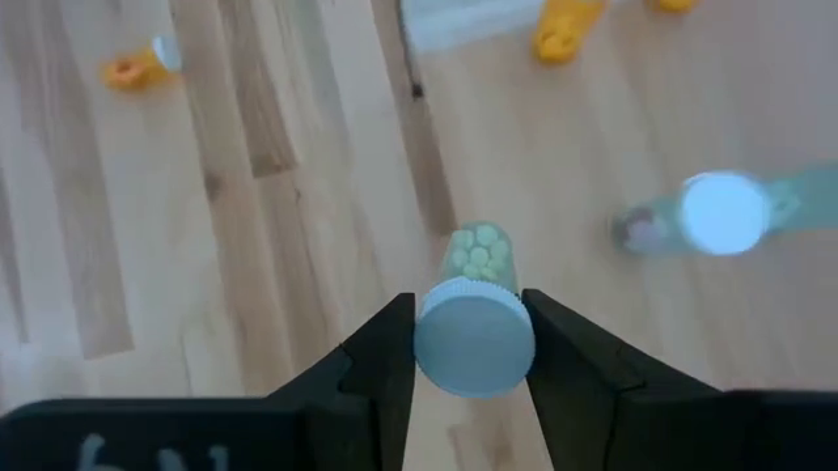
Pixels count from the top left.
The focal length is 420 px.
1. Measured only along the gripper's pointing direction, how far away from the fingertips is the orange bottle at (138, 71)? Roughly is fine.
roughly 29 cm
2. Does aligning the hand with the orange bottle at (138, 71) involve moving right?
no
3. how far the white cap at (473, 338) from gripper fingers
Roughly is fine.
roughly 2 cm
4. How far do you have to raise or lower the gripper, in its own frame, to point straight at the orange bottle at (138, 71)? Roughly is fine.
up 6 cm
